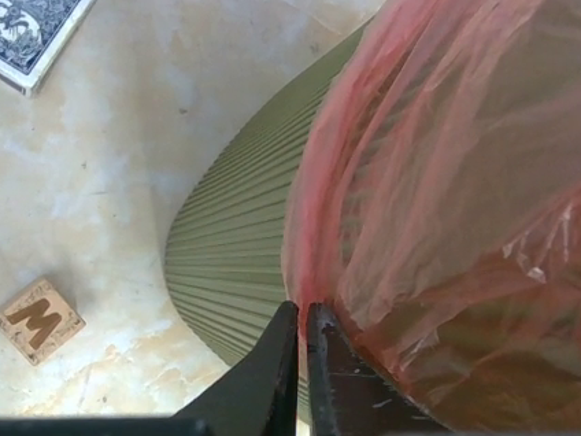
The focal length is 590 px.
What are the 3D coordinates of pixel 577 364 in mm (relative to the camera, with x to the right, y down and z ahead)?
(53, 27, 107)

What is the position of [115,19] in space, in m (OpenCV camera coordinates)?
(-0.096, -0.108, 0.331)

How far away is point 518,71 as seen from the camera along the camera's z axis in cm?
11.9

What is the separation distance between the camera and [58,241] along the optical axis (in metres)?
0.309

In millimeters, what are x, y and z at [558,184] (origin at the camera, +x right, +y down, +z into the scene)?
(50, -6, 110)

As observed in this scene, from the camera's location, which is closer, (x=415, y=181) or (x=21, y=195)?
(x=415, y=181)

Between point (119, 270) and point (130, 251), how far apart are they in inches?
0.47

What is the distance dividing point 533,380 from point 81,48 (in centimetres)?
28.9

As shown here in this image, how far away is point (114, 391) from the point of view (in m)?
0.316

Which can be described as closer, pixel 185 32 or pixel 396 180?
pixel 396 180

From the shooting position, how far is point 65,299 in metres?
0.282

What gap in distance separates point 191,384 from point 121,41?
195 millimetres

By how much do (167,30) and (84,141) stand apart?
0.081 meters

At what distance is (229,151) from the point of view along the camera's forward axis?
1.117 ft

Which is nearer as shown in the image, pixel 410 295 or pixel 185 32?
pixel 410 295

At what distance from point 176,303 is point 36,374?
0.259ft

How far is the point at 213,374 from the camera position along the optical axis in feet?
1.121

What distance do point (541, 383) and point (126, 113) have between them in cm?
27.3

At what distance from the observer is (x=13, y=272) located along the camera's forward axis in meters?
0.298

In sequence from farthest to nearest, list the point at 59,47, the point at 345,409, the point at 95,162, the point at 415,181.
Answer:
the point at 95,162, the point at 59,47, the point at 415,181, the point at 345,409

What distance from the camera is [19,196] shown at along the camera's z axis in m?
0.302

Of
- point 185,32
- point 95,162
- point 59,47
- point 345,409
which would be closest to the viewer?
point 345,409

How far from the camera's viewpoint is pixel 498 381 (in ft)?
0.383
